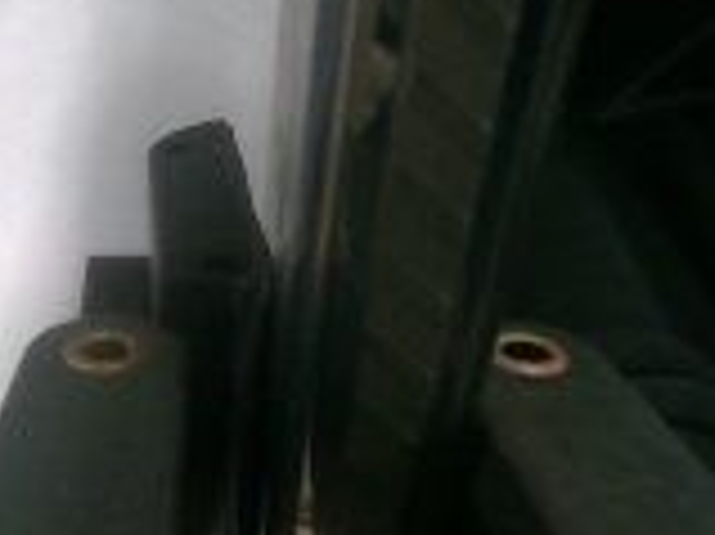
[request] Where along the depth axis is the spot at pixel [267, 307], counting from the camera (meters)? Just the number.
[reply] 0.087
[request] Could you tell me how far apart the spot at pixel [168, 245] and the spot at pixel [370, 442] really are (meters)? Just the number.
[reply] 0.030
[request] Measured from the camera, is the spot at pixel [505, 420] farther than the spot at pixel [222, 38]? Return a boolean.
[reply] false
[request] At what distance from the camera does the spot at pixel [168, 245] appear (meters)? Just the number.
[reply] 0.091
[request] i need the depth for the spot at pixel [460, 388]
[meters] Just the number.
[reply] 0.072
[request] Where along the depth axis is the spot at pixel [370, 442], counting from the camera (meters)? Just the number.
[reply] 0.073
